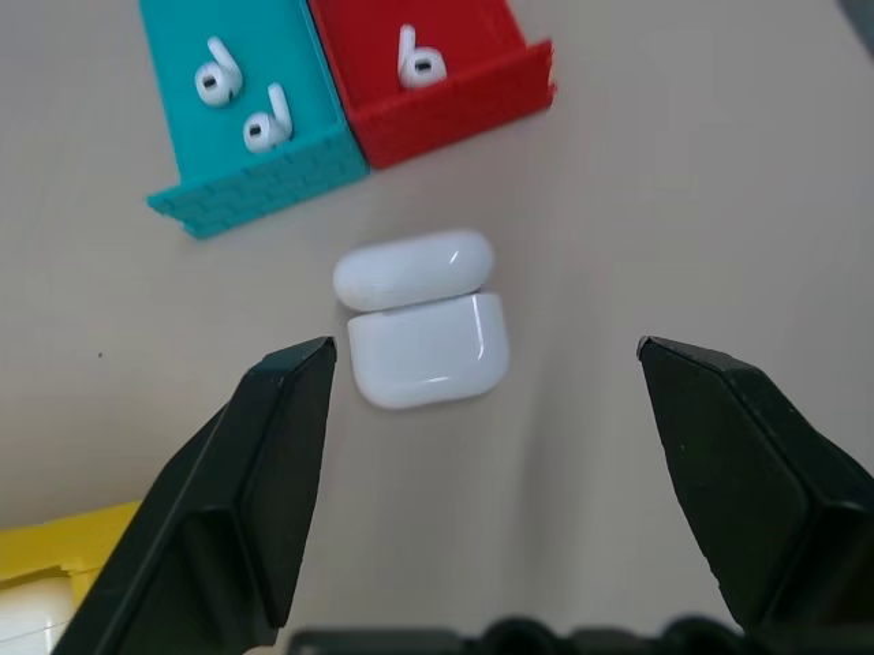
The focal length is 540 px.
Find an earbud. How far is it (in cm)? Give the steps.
Location: (216, 78)
Endpoints: (195, 85), (233, 60)
Size in pixels = √((233 − 195)² + (85 − 60)²) = 45 px
Physical size ≈ 1.7 cm
Depth = focal length × physical size ÷ size in pixels = 540 × 1.7 ÷ 45 = 20.4 cm
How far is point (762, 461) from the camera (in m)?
0.066
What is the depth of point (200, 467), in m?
0.063
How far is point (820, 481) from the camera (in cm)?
6.0
